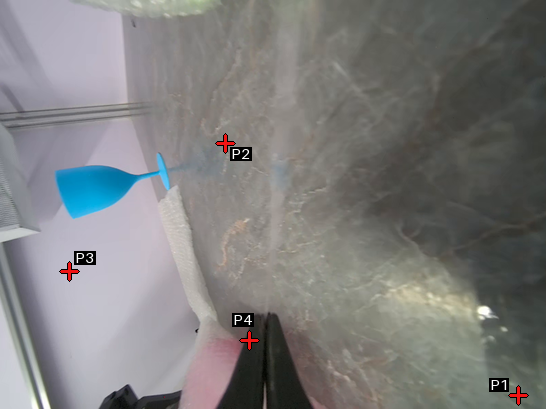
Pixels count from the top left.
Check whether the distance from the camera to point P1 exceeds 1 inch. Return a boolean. true
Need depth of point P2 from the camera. approximately 7.7 inches
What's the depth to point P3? approximately 24.1 inches
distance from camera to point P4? approximately 3.1 inches
